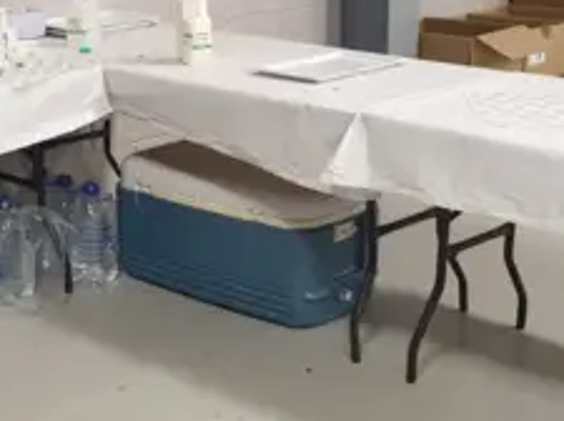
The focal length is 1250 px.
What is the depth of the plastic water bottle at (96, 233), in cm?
347.7
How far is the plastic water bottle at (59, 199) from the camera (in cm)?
357.1
